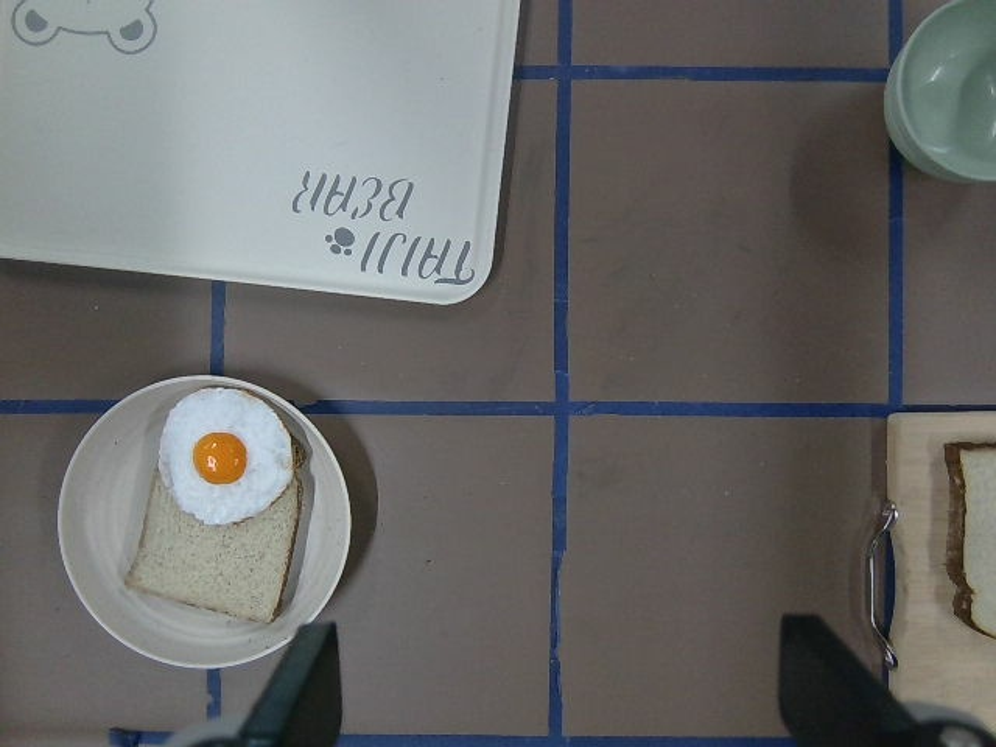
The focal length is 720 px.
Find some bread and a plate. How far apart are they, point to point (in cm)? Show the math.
Bread: at (970, 462), depth ≈ 48.6 cm
Plate: at (109, 475), depth ≈ 50.6 cm
Difference in the image plane ≈ 59.0 cm
Depth difference = 50.6 − 48.6 = 2.0 cm
Distance = √(difference in the image plane² + depth difference²) = √(59.0² + 2.0²) = 59.0 cm
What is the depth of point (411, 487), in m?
0.516
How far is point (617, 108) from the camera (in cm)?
51.4
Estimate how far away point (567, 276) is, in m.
0.514
